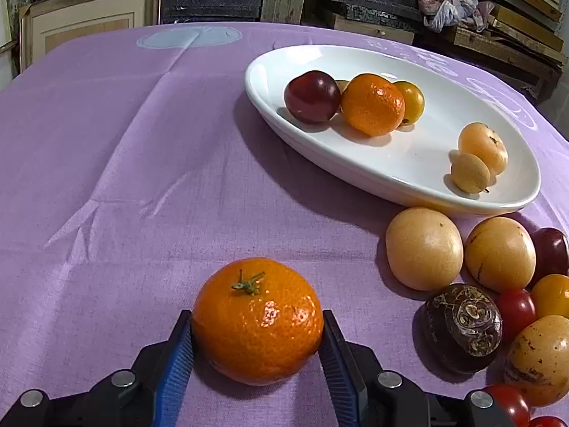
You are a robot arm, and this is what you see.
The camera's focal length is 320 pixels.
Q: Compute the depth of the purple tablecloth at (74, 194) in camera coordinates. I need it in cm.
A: approximately 18.0 centimeters
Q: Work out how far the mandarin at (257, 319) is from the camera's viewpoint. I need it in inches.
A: approximately 3.8 inches
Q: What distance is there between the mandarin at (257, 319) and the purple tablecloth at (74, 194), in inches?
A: approximately 6.1 inches
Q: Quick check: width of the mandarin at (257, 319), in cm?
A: approximately 4.4 centimeters
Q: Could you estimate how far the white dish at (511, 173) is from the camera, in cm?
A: approximately 19.9 centimeters
